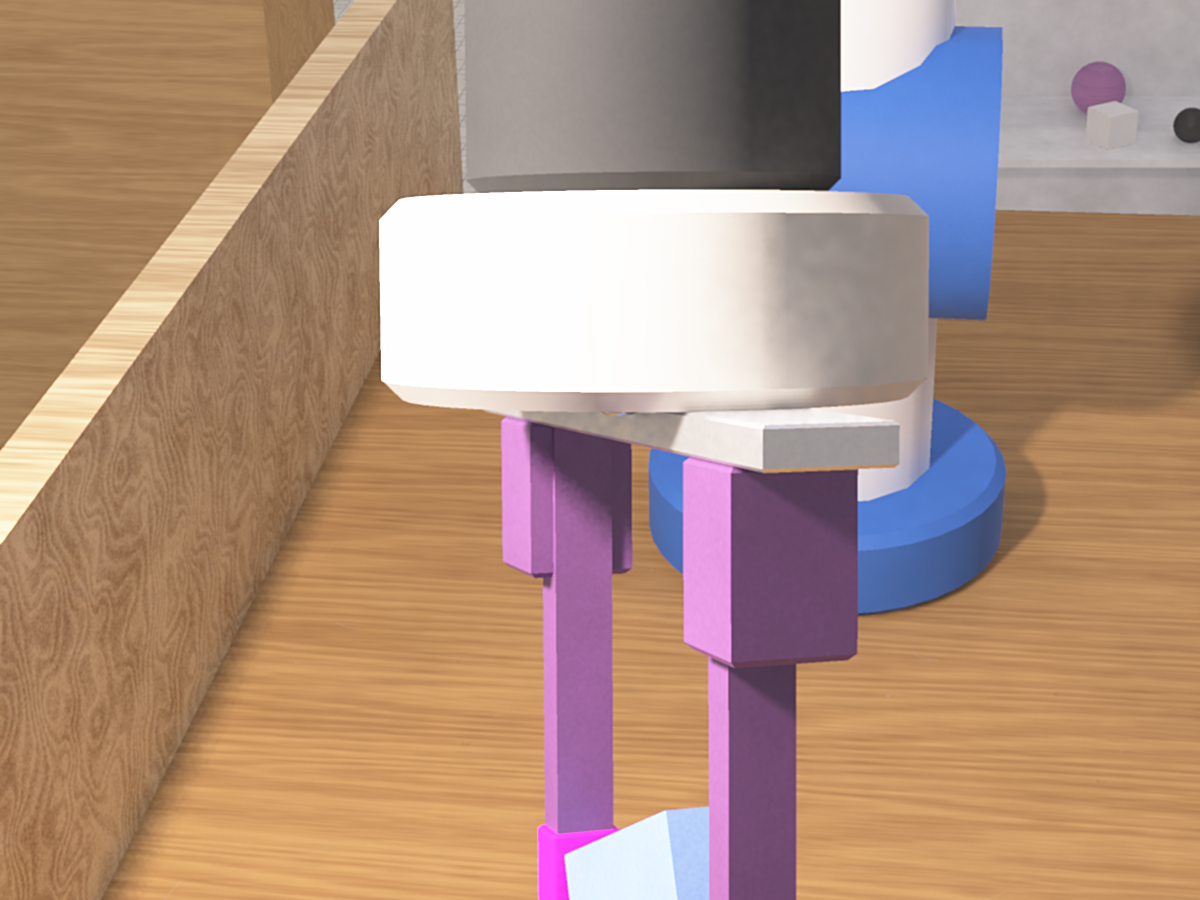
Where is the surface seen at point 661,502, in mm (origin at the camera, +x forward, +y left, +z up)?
(850, -24, -20)

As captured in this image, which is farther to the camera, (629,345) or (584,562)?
(584,562)

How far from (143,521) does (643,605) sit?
0.207 meters

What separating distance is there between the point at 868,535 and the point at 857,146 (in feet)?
0.478

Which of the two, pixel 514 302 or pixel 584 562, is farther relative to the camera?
pixel 584 562

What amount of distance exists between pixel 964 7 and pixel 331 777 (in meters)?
2.190

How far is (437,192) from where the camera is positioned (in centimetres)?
115.8

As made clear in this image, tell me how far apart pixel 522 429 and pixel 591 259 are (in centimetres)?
8.2

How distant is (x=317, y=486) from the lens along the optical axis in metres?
0.925

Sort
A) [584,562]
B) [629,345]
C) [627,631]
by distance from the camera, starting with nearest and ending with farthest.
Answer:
[629,345], [584,562], [627,631]

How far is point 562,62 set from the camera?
31.0 centimetres

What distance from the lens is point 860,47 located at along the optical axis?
75.9 cm

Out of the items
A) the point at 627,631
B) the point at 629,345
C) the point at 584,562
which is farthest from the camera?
the point at 627,631

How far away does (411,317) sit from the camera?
31.6 centimetres

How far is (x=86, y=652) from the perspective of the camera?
0.668 meters

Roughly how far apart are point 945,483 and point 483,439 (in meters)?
0.217

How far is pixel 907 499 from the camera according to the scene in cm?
83.3

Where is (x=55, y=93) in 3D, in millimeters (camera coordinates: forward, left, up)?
(1932, 477, 313)

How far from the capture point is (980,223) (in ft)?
2.485

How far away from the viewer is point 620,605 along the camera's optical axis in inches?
32.94

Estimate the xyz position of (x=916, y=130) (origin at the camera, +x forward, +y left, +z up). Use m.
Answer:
(0.757, -0.109, 0.110)

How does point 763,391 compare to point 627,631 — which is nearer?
point 763,391
